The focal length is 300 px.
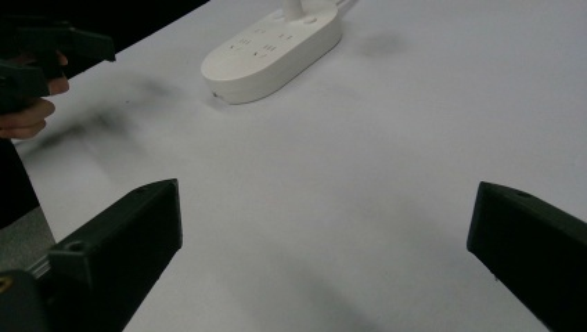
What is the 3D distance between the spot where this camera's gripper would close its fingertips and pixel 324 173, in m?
0.113

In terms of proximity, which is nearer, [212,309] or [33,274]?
[33,274]

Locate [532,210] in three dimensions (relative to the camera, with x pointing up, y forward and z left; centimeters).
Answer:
(-1.1, 7.1, -5.7)

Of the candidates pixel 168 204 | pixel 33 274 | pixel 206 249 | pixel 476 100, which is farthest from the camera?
pixel 476 100

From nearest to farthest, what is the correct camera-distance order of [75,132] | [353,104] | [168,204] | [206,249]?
[168,204]
[206,249]
[353,104]
[75,132]

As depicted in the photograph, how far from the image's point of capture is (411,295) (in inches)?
6.10

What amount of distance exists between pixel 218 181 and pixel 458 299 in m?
0.183

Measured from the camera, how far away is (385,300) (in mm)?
156

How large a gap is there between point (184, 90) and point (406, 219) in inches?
11.81

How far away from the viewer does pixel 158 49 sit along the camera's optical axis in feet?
1.596

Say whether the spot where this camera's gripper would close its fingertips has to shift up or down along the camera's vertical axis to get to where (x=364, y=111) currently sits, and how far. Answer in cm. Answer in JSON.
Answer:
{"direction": "up", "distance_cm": 5.3}

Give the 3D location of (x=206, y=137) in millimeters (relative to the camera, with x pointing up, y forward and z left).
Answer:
(27, 292, 83)

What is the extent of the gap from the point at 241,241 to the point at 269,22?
0.274 meters

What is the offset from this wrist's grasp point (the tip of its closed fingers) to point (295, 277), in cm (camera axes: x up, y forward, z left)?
(-5.9, 6.5, 0.7)

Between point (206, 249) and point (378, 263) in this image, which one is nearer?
point (378, 263)

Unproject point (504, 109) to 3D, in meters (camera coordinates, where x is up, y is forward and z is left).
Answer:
(0.041, 0.219, -0.155)

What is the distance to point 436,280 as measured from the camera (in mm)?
156

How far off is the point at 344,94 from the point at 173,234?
0.229 metres

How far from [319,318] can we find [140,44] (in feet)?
1.785

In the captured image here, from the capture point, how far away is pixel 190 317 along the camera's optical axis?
178 mm

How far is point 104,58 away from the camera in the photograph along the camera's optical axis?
1.038 ft

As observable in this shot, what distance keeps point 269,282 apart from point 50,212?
232mm

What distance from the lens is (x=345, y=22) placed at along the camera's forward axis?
0.380 metres

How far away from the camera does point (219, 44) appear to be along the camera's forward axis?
43.5cm

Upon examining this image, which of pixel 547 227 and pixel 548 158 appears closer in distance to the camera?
pixel 547 227

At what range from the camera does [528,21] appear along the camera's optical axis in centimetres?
28.3

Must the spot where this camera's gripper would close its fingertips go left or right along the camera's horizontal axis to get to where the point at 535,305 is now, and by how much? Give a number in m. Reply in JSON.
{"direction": "right", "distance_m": 0.050}
